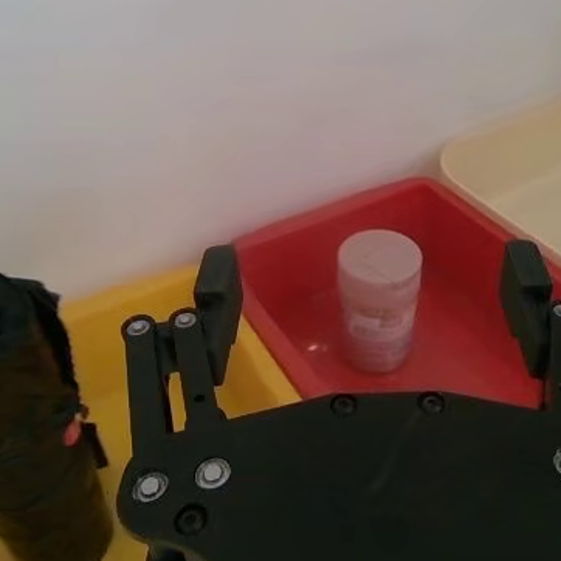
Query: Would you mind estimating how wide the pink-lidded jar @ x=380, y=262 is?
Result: 4.4 cm
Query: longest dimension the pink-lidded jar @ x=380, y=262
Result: 9.1 cm
